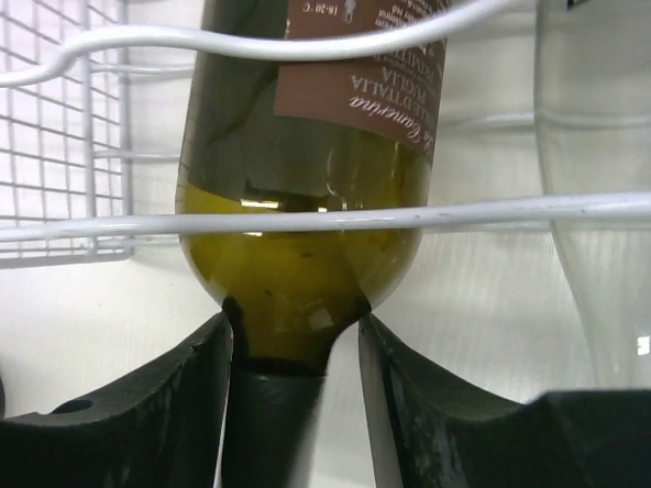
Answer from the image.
distance camera to the label @ (386,93) - 0.108 meters
the wine bottle @ (322,136) distance along gripper axis - 0.011 meters
sideways move to the wine bottle @ (322,136) - right by 0.009 meters
the label @ (386,93) side-to-side offset - right by 0.025 meters
